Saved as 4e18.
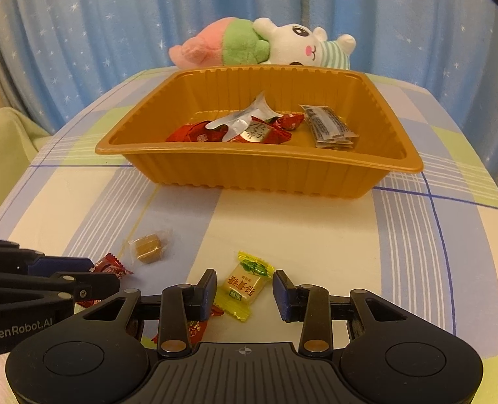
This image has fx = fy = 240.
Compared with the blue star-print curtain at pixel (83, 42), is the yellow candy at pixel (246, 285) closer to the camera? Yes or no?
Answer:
yes
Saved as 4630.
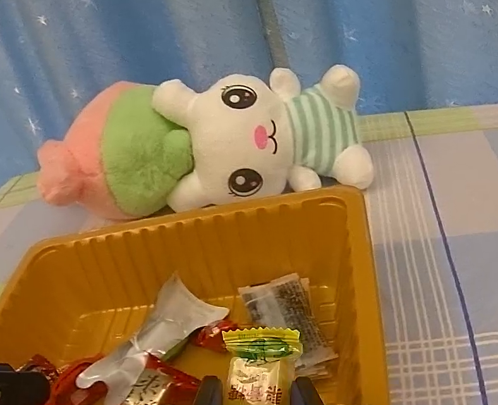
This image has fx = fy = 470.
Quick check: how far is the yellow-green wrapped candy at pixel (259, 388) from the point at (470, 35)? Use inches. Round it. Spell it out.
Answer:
twenty-one inches
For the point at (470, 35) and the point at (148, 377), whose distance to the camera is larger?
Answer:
the point at (470, 35)
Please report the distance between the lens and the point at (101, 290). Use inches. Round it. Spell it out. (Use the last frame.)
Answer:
fifteen inches
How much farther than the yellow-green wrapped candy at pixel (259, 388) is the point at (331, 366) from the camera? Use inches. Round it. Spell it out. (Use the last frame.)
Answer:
five inches
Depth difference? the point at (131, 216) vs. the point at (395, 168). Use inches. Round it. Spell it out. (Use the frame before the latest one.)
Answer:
three inches
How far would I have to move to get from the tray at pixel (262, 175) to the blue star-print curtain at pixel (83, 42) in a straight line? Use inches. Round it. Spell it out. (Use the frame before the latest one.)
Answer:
thirty-five inches
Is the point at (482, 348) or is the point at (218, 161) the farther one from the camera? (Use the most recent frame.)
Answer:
the point at (218, 161)
